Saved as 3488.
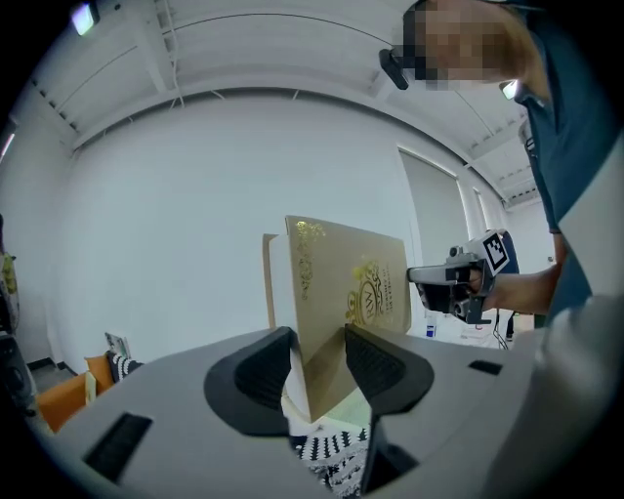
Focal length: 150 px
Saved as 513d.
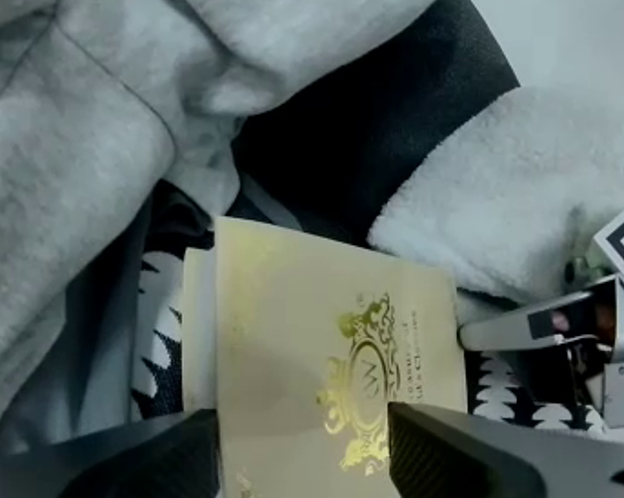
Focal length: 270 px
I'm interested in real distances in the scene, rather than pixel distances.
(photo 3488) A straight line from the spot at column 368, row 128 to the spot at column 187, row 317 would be 189.4 cm long.
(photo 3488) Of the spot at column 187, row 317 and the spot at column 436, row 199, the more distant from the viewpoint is the spot at column 436, row 199.
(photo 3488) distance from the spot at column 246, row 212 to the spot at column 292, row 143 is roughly 58.1 cm
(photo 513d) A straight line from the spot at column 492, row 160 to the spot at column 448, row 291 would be 12.4 cm long.
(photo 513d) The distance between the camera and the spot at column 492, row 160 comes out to 21.8 cm.
